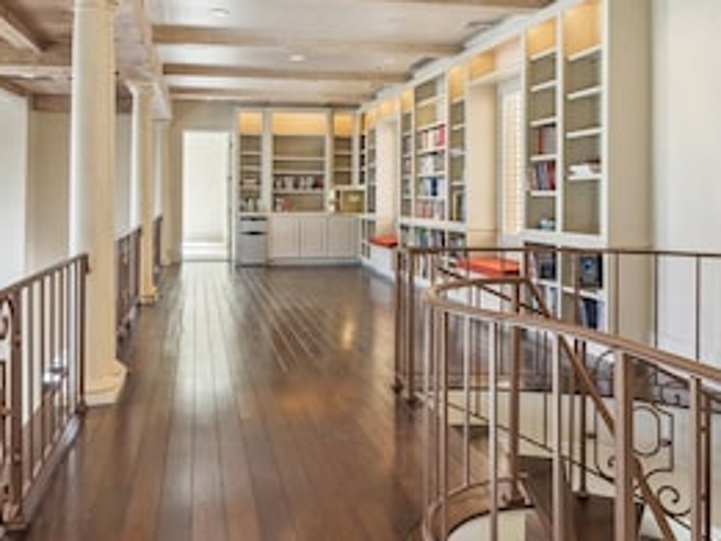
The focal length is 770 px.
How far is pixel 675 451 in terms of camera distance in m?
5.04

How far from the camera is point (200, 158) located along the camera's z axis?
49.1 ft

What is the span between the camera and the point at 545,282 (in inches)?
267

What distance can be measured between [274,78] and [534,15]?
432 centimetres

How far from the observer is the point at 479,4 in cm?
642

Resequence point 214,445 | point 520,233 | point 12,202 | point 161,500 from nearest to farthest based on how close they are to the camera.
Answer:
point 161,500, point 214,445, point 520,233, point 12,202

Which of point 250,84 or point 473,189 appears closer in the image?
point 473,189

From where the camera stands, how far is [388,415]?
14.3 feet

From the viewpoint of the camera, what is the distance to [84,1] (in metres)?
4.22

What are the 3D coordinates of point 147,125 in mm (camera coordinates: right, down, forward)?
(-2538, -1729, 8905)

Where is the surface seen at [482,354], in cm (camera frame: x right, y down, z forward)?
(92, 64, 603)

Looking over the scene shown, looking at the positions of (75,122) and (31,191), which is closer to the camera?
(75,122)

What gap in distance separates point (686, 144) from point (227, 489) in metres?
3.91

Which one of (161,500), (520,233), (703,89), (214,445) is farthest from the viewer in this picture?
(520,233)

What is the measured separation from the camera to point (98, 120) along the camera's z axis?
4396mm

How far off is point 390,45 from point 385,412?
5060 mm

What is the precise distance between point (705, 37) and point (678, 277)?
162cm

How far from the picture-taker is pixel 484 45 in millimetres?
7850

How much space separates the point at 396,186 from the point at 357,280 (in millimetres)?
1521

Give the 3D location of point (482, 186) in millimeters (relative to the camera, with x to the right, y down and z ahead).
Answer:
(1258, -906, 8179)

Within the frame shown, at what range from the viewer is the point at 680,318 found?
546cm

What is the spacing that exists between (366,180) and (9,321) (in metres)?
10.0
